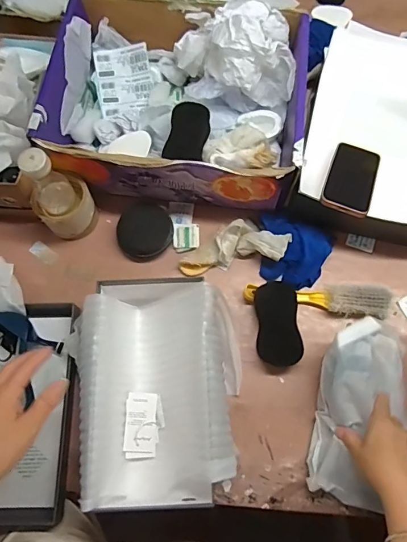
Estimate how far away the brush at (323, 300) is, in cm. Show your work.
Edges: (243, 294), (391, 303)
Actual size across the line of sight ≈ 23.6 cm
Size in pixels = √((391 - 243)² + (303 - 294)²) = 148 px
Focal length ≈ 420 px
Distance = focal length · actual size / size in pixels = 420 · 23.6 / 148 = 67.0 cm
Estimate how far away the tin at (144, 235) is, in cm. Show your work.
Edges: (144, 202), (144, 262)
Actual size across the line of sight ≈ 10.2 cm
Size in pixels = 262 - 202 = 60 px
Distance = focal length · actual size / size in pixels = 420 · 10.2 / 60 = 71.4 cm
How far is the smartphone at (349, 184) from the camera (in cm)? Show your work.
Edges: (360, 148), (341, 210)
Actual size across the line of sight ≈ 10.3 cm
Size in pixels = √((360 - 341)² + (210 - 148)²) = 65 px
Distance = focal length · actual size / size in pixels = 420 · 10.3 / 65 = 66.6 cm
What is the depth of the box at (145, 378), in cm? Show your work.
Edges: (151, 280), (151, 508)
Actual size across the line of sight ≈ 32.4 cm
Size in pixels = 508 - 280 = 228 px
Distance = focal length · actual size / size in pixels = 420 · 32.4 / 228 = 59.7 cm
